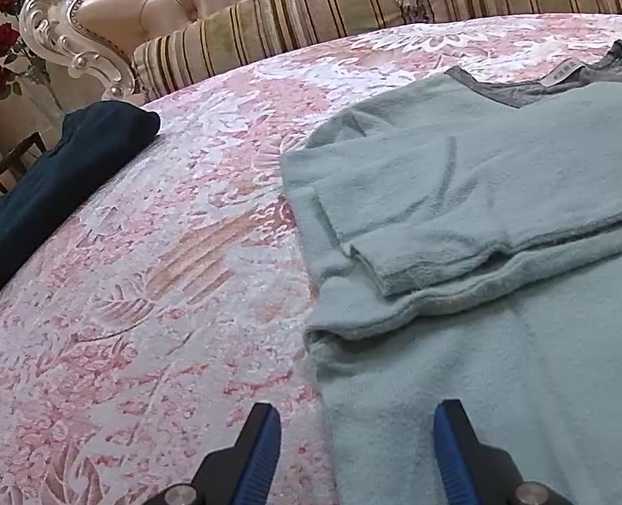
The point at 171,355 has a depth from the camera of 18 cm.
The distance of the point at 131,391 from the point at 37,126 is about 145 cm.
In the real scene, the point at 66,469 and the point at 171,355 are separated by 7 cm, point to point.
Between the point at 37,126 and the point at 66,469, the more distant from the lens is the point at 37,126.
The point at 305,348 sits 16 cm from the camera.
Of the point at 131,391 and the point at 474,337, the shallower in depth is the point at 474,337.
